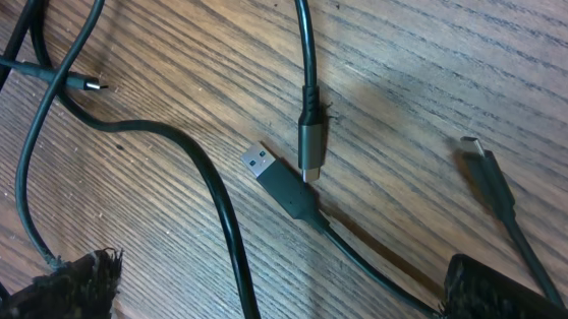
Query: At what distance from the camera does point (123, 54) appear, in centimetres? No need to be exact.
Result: 17 centimetres
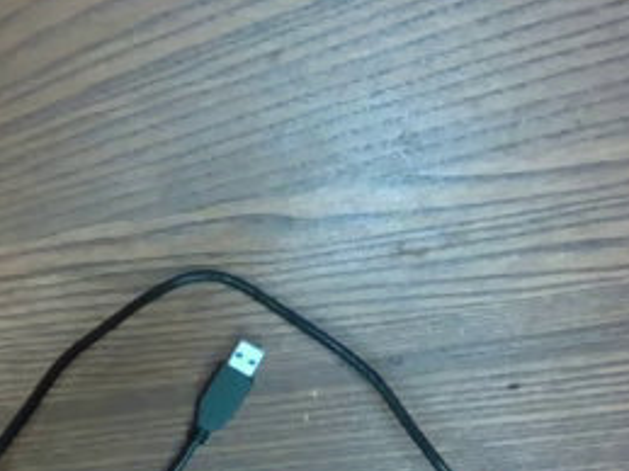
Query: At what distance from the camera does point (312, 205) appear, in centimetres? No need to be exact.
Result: 34 centimetres
